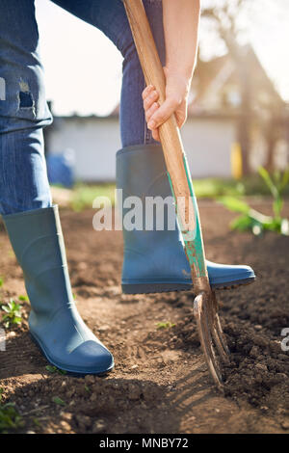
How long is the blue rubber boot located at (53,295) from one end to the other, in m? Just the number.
0.35
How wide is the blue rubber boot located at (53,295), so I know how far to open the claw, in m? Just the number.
0.09
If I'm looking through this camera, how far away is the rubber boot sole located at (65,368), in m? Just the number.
1.27
